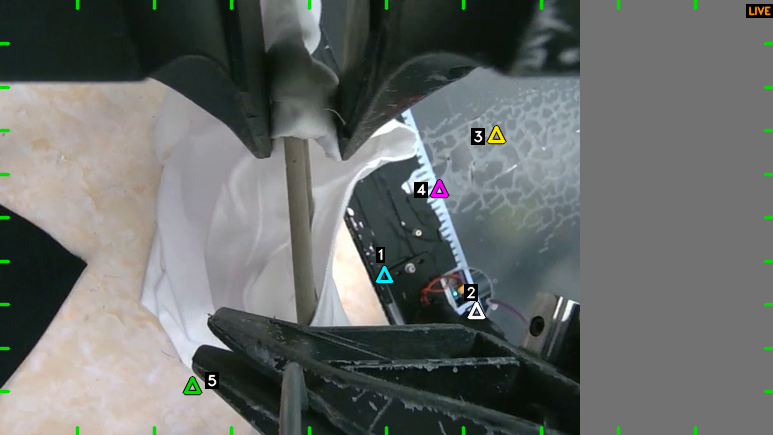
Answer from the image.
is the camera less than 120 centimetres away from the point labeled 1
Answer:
yes
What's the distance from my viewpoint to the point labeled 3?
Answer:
54.0 centimetres.
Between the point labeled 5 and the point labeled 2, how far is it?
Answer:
Just about 41.8 centimetres.
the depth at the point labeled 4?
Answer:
The point labeled 4 sits about 54.0 centimetres away.
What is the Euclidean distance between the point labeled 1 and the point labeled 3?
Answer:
It's about 24.3 centimetres.
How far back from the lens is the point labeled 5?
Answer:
52.9 centimetres from the camera.
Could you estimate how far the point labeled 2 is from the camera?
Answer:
That's 59.0 centimetres.
